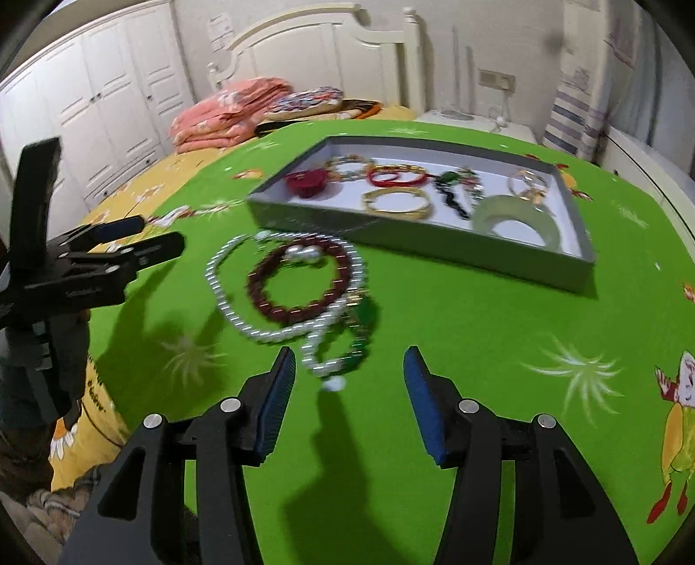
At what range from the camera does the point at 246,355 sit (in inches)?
6.25

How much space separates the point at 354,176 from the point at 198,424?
0.275 m

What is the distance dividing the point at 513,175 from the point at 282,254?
0.267 metres

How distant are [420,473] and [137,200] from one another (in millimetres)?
1426

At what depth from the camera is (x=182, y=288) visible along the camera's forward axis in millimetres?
213

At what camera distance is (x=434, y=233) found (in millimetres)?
173

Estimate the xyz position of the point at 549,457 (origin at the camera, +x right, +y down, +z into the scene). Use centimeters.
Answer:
(5.4, 4.6, 4.6)

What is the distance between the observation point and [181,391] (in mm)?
144

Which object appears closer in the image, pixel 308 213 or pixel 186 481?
pixel 186 481

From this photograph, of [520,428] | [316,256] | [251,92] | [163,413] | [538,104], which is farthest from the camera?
[251,92]

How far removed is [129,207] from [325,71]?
1.237 meters

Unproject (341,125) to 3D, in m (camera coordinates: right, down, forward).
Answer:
(-0.012, -0.317, 0.481)

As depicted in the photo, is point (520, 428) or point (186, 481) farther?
point (186, 481)

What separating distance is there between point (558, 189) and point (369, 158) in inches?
8.82

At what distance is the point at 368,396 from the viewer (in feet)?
0.433

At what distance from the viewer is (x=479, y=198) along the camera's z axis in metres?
0.225

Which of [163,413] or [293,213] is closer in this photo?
[163,413]

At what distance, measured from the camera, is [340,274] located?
0.605 feet

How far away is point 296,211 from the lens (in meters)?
0.214

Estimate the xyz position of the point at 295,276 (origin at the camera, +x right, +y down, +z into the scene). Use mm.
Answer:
(-39, -5, 200)

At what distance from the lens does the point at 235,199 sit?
31.1 cm

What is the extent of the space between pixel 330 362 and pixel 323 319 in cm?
2.8

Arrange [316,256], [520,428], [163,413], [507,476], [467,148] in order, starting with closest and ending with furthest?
[520,428] < [507,476] < [163,413] < [316,256] < [467,148]
